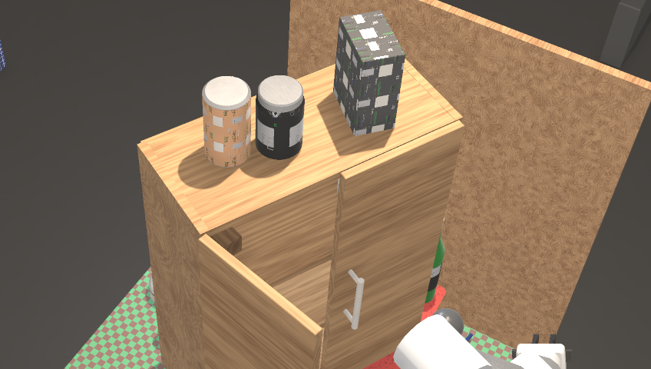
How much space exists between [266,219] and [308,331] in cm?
38.7

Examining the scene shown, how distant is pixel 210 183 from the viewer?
57.53 inches

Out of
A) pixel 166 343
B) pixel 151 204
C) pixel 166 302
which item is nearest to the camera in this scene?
pixel 151 204

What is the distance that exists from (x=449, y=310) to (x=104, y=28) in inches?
81.51

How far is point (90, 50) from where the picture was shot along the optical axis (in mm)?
3538

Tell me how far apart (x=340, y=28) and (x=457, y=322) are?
0.715 metres

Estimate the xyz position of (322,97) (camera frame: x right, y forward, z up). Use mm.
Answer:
(-5, 1588, 132)

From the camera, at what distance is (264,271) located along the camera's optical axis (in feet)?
5.260

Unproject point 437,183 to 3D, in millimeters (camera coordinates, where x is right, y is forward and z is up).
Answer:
(175, 1638, 2)

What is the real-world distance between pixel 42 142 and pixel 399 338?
169.6 cm

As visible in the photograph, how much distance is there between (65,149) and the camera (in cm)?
323.4

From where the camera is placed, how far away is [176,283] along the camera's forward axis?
63.68 inches

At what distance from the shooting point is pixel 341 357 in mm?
1872

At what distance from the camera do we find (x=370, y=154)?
1.516 m

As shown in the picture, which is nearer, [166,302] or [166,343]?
[166,302]

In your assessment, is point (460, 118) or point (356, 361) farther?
point (356, 361)

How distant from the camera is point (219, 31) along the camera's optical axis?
11.945 feet

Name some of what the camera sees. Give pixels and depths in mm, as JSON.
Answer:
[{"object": "can", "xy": [226, 121], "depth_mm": 1407}]
